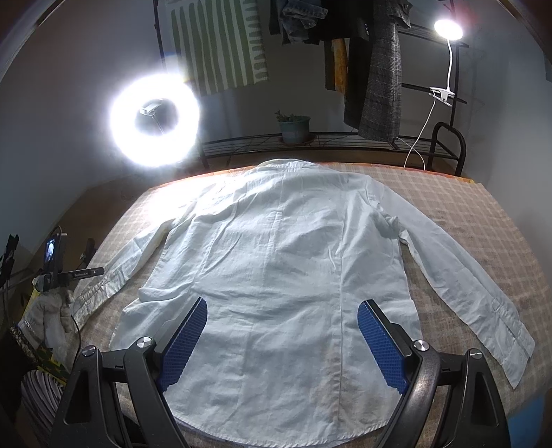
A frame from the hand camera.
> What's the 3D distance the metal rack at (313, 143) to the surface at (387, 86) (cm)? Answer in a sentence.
The segment joining the metal rack at (313, 143) and the surface at (387, 86) has a length of 46.1cm.
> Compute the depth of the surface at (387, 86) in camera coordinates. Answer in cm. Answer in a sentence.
In this image, the depth of the surface at (387, 86) is roughly 54.3cm.
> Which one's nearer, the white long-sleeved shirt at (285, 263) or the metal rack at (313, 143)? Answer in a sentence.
In this photo, of the white long-sleeved shirt at (285, 263) and the metal rack at (313, 143), the one closer to the camera is the white long-sleeved shirt.
